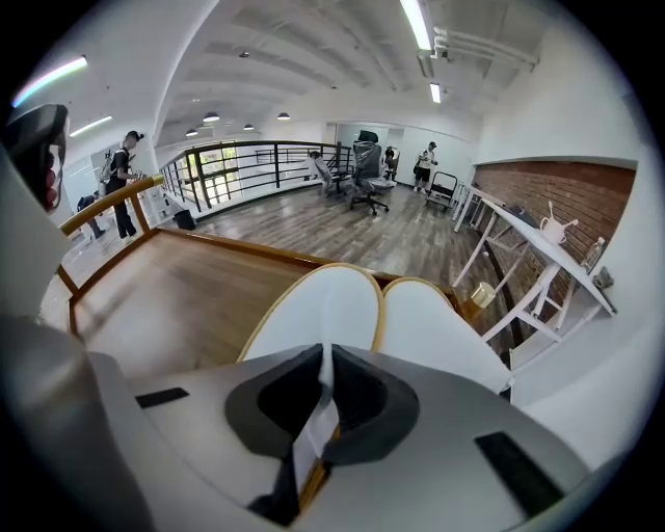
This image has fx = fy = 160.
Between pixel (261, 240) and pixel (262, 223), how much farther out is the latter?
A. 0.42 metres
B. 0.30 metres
B
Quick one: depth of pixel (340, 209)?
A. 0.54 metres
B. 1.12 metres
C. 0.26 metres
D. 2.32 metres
D
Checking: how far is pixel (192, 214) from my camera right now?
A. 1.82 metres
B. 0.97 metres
A
